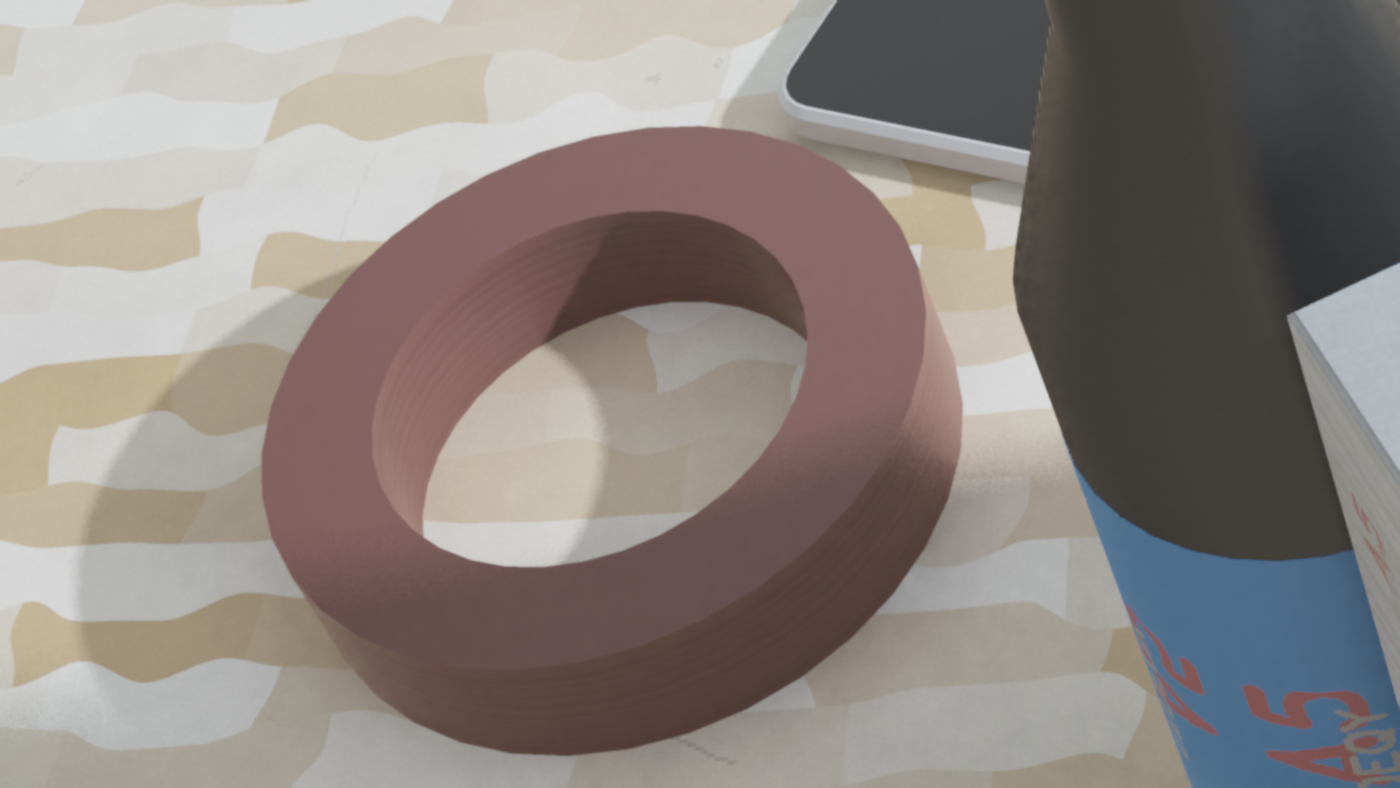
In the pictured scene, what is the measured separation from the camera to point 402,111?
0.692m

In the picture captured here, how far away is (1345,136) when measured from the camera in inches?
15.06

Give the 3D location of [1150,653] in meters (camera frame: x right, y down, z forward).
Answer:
(0.057, 0.033, 0.454)

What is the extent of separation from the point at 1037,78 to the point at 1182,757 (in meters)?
0.187

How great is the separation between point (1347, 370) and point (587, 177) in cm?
27.8

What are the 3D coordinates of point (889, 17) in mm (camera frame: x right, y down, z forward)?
(34, -68, 655)

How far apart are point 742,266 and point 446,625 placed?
8.9 cm

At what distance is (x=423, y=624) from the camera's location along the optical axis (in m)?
0.573

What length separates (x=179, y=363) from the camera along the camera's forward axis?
26.21 inches

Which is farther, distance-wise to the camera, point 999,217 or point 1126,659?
point 999,217

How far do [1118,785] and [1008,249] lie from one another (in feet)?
0.377

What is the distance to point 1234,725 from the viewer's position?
447 millimetres

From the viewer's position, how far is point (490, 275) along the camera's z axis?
62.5 cm

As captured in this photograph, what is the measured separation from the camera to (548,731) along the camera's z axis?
573mm

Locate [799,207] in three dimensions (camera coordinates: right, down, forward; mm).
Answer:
(17, -31, 607)

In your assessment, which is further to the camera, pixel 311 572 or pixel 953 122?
pixel 953 122

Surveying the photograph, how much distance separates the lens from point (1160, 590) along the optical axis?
0.432 meters

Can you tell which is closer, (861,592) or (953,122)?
(861,592)

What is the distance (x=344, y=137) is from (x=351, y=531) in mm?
125

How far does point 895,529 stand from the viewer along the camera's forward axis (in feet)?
1.883

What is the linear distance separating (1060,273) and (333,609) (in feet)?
0.686
